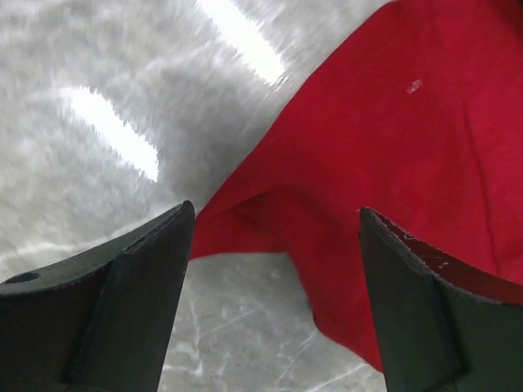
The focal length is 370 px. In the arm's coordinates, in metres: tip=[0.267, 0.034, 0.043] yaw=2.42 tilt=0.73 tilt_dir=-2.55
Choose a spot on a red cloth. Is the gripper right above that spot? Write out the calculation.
Red cloth: pixel (444, 120)
Going straight down, the gripper lands at: (264, 195)
Error right in the image ~ 0.094 m
Error up in the image ~ 0.036 m
Image right, in the arm's axes = (cos(yaw), sin(yaw)) = (cos(2.42), sin(2.42)) = (-0.751, 0.661)
Image up, in the arm's axes = (-sin(yaw), cos(yaw)) = (-0.661, -0.751)
Move = error right * image right + error up * image up = 0.094 * (-0.751, 0.661) + 0.036 * (-0.661, -0.751) = (-0.094, 0.035) m
New position = tip + move = (0.267, 0.034) + (-0.094, 0.035) = (0.173, 0.069) m
Length of the move = sqrt((-0.094)**2 + 0.035**2) = 0.100 m
Lined up (within 0.02 m)? 0.100 >= 0.02, so no
